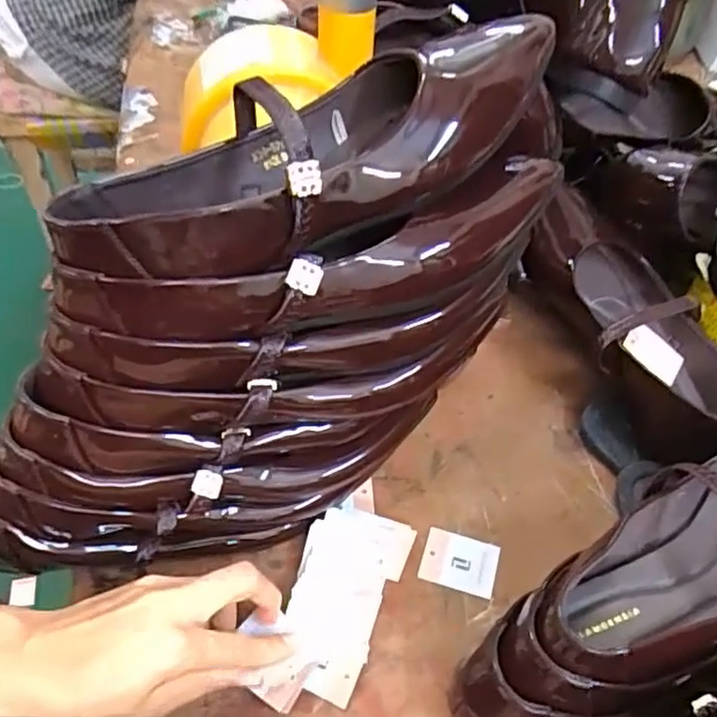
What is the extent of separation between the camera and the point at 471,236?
1.076 feet

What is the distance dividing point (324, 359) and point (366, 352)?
0.02 meters

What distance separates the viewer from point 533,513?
44.3cm

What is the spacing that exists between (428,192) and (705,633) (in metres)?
0.25

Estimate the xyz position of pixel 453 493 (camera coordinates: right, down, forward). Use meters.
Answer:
(0.071, 0.101, 0.453)

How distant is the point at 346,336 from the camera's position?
1.069ft

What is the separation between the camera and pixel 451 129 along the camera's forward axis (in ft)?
1.05

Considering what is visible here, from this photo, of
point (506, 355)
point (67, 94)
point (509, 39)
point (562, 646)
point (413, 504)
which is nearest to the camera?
point (562, 646)

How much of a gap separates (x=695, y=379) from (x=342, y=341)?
309 mm

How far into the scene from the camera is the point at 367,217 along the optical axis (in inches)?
12.06

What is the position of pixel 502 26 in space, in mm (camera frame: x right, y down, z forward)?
(72, -162, 328)

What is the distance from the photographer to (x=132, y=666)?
288mm

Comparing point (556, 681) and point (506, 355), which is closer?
point (556, 681)

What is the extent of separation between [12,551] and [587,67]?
464 millimetres

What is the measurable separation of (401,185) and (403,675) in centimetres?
28.2

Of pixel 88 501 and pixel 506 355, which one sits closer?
pixel 88 501

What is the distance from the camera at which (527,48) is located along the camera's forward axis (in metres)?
0.33

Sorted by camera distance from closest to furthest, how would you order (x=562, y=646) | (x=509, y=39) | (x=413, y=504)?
(x=562, y=646) → (x=509, y=39) → (x=413, y=504)

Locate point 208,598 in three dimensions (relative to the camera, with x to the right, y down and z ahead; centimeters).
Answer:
(-7.6, 12.4, 31.4)

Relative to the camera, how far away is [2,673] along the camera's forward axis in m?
0.29

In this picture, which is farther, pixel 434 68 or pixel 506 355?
pixel 506 355

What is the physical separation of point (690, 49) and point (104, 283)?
0.92 metres

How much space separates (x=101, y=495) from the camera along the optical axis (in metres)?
0.34
